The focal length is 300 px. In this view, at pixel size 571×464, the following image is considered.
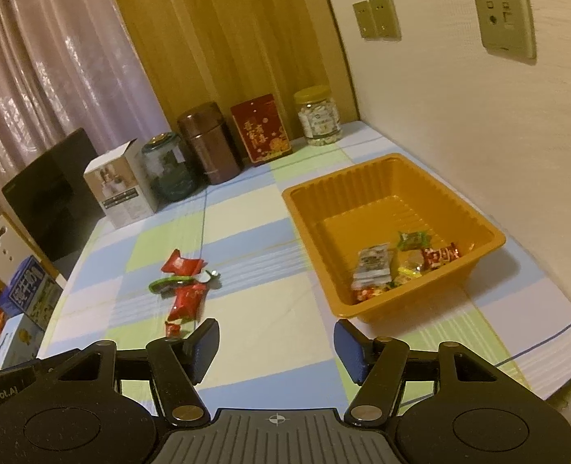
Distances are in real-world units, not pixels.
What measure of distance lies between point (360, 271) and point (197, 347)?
27.3 cm

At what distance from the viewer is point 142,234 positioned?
0.67m

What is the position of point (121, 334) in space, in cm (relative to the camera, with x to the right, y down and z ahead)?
(-26.6, 16.3, 42.6)

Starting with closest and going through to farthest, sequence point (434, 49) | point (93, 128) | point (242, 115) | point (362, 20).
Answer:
point (434, 49)
point (362, 20)
point (242, 115)
point (93, 128)

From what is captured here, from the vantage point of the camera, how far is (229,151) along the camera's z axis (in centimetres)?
72.9

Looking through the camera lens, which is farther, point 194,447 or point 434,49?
point 434,49

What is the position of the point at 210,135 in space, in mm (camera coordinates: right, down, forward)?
(-177, -232, 689)

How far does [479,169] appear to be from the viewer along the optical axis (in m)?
0.39

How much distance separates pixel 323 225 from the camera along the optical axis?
49.1cm

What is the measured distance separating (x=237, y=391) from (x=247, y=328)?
8.9 cm

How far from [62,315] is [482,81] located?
2.778 feet

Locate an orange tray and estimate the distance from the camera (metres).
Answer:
(367,170), 0.485 metres

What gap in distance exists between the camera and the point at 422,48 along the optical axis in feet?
1.30

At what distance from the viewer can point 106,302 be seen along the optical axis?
0.50 meters

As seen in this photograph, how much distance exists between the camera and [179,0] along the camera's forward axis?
0.56 metres

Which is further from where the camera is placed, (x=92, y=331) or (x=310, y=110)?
(x=310, y=110)

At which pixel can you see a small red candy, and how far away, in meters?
(172,329), 0.385 meters

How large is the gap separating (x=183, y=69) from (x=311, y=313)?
663mm

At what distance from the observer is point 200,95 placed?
0.72 metres

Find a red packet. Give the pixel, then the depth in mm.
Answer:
(182, 266), 489 mm
